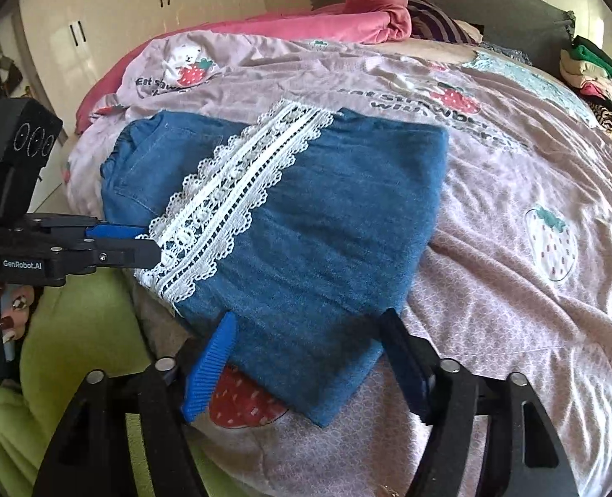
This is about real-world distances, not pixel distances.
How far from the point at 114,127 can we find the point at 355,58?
518 mm

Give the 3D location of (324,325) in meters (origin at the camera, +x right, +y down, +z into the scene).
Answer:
(0.009, 0.037, 0.122)

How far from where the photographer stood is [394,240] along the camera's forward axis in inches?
5.31

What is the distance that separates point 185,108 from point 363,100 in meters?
0.325

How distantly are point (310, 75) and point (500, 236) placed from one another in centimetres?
38.2

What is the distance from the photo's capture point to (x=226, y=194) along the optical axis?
0.170 metres

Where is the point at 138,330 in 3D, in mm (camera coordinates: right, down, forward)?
(-128, 62, 160)

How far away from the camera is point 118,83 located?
0.413 metres

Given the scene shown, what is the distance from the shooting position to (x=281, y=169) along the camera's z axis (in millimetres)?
177

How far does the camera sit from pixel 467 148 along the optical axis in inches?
8.22

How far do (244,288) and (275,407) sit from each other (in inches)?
2.63

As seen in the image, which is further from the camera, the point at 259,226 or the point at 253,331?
the point at 259,226

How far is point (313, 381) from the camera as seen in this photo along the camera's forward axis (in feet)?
0.351

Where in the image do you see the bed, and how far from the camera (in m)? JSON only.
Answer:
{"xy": [515, 217], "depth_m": 0.146}

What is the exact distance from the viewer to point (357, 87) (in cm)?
31.7

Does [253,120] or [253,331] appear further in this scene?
[253,120]

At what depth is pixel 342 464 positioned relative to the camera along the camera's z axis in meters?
0.092

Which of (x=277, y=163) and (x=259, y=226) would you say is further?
(x=277, y=163)
